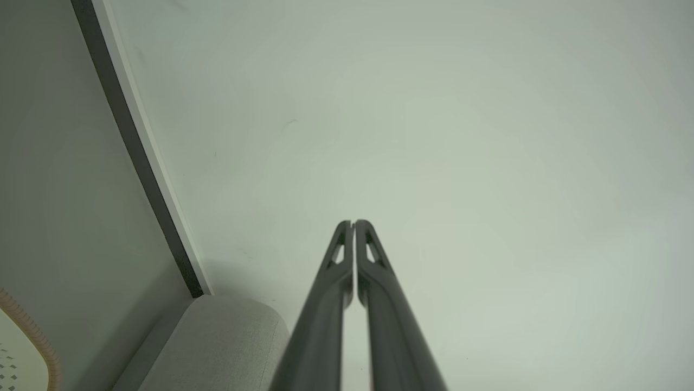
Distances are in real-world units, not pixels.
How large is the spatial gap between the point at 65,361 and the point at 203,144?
47.3 cm

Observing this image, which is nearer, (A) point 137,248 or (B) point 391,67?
(B) point 391,67

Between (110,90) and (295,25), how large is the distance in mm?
391

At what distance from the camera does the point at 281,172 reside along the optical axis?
0.597 m

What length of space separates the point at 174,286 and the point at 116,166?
0.367 m

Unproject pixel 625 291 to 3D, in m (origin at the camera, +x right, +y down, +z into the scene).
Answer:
(0.856, 0.261, 0.770)

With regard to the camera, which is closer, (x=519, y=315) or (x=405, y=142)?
(x=405, y=142)

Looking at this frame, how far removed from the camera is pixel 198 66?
1.585 ft

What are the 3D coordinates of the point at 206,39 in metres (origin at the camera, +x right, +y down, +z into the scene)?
(-0.254, -0.301, 0.460)

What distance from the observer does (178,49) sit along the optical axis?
18.45 inches

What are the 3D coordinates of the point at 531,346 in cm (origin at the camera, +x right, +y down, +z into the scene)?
(66.2, 50.2, 92.7)

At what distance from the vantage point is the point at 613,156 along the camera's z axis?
1.826ft

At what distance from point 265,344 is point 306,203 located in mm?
339

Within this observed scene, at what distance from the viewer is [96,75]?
48.2 cm

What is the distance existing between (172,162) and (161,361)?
428mm

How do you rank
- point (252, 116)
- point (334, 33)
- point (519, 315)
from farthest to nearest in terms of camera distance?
point (519, 315)
point (252, 116)
point (334, 33)

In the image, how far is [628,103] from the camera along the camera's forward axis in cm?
49.9

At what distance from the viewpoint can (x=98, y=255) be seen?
1.661 feet

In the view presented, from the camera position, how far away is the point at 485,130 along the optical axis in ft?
1.775

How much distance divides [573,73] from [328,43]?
1.519 feet

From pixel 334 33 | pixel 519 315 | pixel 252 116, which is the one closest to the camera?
pixel 334 33

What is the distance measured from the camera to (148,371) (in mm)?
518

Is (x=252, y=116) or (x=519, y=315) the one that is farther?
(x=519, y=315)
